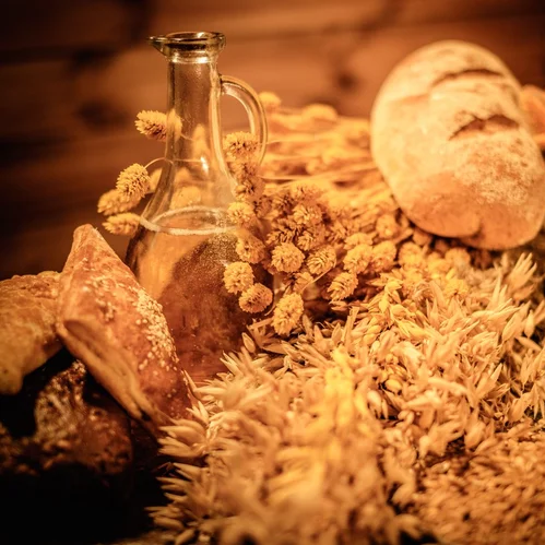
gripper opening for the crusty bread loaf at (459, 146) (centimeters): 12
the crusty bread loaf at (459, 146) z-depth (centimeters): 71
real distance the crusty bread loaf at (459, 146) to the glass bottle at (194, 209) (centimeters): 21
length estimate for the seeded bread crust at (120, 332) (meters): 0.13
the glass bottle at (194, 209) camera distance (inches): 26
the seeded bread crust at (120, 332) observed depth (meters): 0.58
